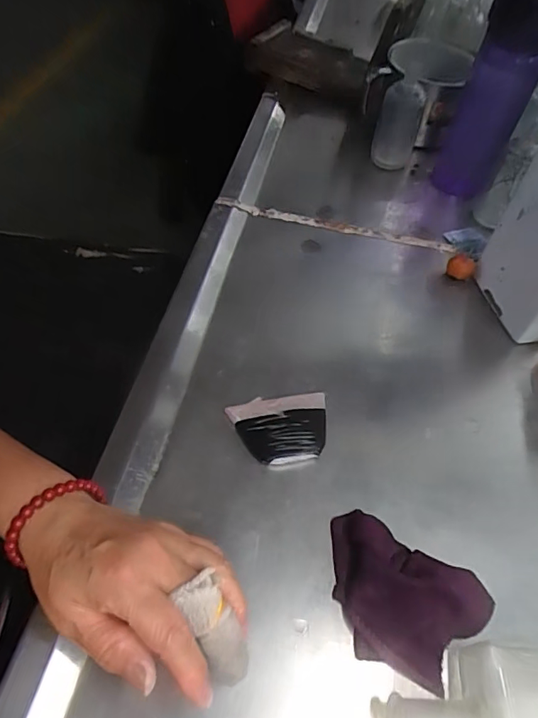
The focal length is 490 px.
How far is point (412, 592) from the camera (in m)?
0.305
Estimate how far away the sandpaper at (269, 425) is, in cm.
41.3
